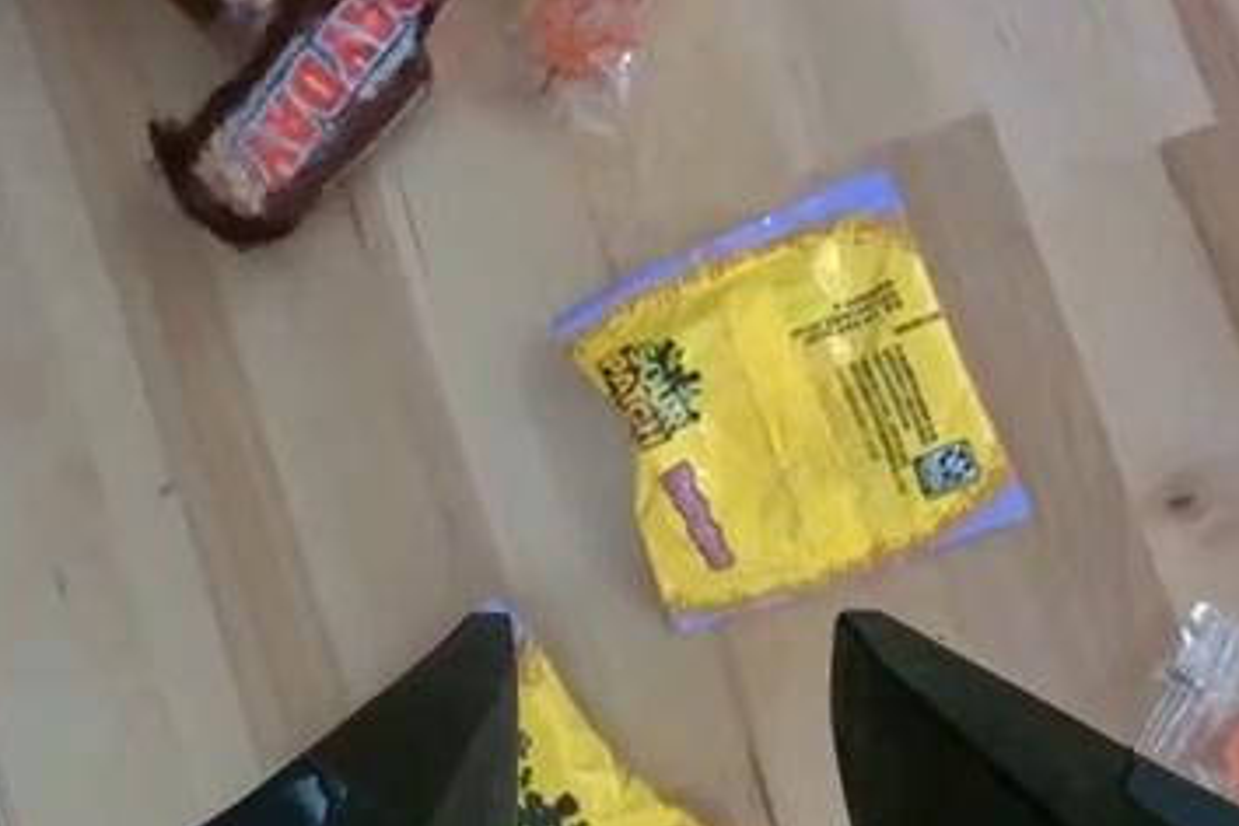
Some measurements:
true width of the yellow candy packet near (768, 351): 7.2 cm
